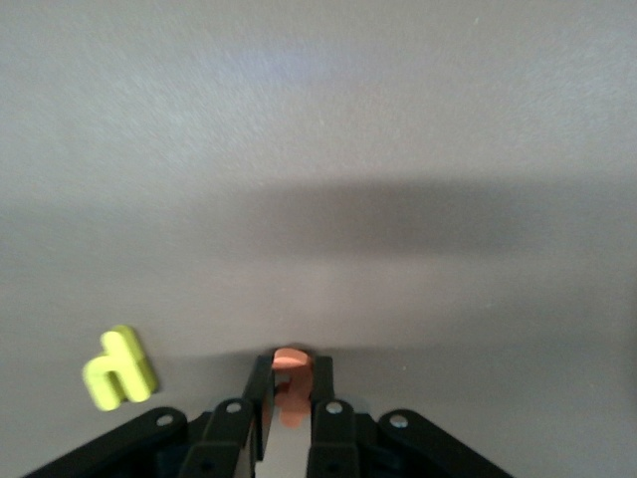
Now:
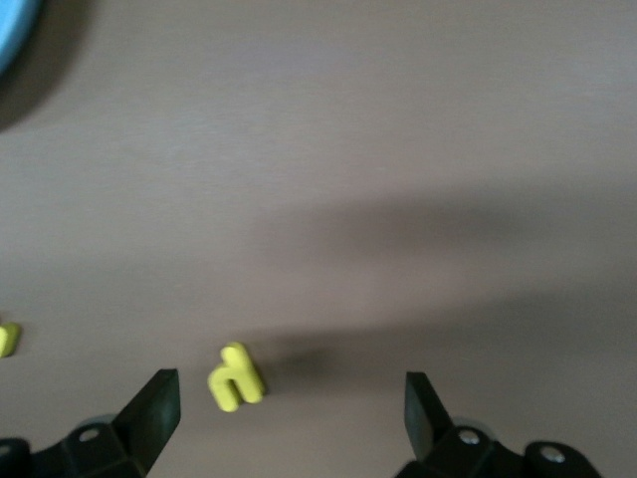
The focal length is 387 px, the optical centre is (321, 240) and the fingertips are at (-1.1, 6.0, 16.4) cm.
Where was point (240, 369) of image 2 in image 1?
[126, 360]
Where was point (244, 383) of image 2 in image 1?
[129, 377]
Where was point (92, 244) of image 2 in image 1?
out of view
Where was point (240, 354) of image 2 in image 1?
[127, 341]
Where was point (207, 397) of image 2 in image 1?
[82, 391]
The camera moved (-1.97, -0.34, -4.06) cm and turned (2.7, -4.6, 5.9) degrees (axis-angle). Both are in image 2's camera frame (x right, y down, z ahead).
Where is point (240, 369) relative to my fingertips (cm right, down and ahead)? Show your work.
Same point in image 1: (126, 360)
Lens distortion: small
Corrected for the turn = (126, 360) rotated by (-2.7, 4.6, -5.9) degrees = (174, 393)
Parallax in x = 174 − 240 = -66 px
Pixels from centre = 174 − 321 = -147 px
Depth = (focal length × move right − pixels from centre × move ahead) / parallax = (387 × (-1.97) − (-147) × (-4.06)) / (-66) = (-762.39 − 596.82) / (-66) = -1359.21 / (-66) = 20.6 cm
Right of the camera = (x − centre x) × depth / focal length = (240 − 321) × 20.6 / 387 = -4.3 cm
Down from the camera = (y − centre y) × depth / focal length = (369 − 240) × 20.6 / 387 = 6.9 cm
From the fingertips = (right, down, depth) − fingertips = (-4.3, 6.9, 20.6) − (-1.1, 6.0, 16.4) = (-3.2, 0.9, 4.2) cm
Between the fingers? no
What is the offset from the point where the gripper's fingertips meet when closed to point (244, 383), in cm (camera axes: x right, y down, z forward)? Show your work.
Same point in image 1: (129, 377)
Lens distortion: small
Corrected for the turn = (129, 377) rotated by (-2.7, 4.6, -5.9) degrees = (179, 410)
Parallax in x = 179 − 244 = -65 px
Pixels from centre = 179 − 321 = -142 px
Depth = (focal length × move right − pixels from centre × move ahead) / parallax = (387 × (-1.97) − (-142) × (-4.06)) / (-65) = (-762.39 − 576.52) / (-65) = -1338.91 / (-65) = 20.6 cm
Right of the camera = (x − centre x) × depth / focal length = (244 − 321) × 20.6 / 387 = -4.1 cm
Down from the camera = (y − centre y) × depth / focal length = (383 − 240) × 20.6 / 387 = 7.6 cm
From the fingertips = (right, down, depth) − fingertips = (-4.1, 7.6, 20.6) − (-1.1, 6.0, 16.4) = (-3.0, 1.6, 4.2) cm
Between the fingers? no
